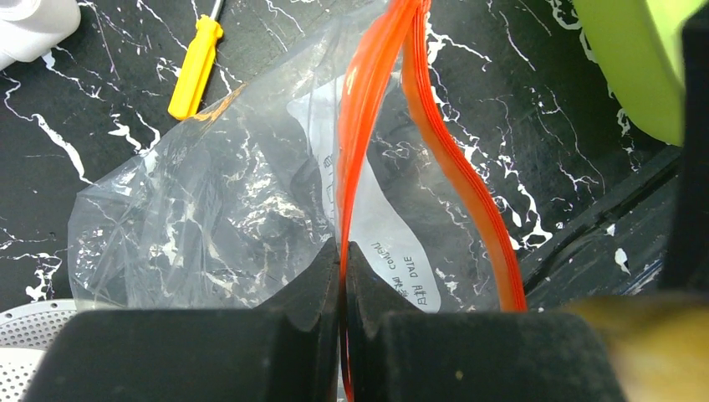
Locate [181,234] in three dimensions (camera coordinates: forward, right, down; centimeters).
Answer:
(26.3, -12.2, 2.2)

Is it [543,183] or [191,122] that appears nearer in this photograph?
[191,122]

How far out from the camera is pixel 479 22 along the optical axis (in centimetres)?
27.6

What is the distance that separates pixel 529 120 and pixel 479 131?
4.5 cm

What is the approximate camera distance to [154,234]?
261 mm

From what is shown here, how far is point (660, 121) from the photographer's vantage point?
10.43 inches

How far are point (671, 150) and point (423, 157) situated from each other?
236 millimetres

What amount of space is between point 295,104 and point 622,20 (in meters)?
0.224

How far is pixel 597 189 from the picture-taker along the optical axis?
315 mm

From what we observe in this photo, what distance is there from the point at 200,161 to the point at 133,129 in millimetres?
50

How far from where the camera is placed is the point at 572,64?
0.293 meters

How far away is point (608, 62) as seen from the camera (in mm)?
273

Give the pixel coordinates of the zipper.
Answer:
(364, 142)

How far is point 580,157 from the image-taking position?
30.8 centimetres

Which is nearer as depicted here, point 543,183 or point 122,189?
point 122,189

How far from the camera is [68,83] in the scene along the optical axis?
240mm

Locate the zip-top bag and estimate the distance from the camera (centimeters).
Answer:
[209, 201], 26.2 centimeters

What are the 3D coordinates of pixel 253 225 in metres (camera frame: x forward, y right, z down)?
(0.267, -0.069, 0.016)
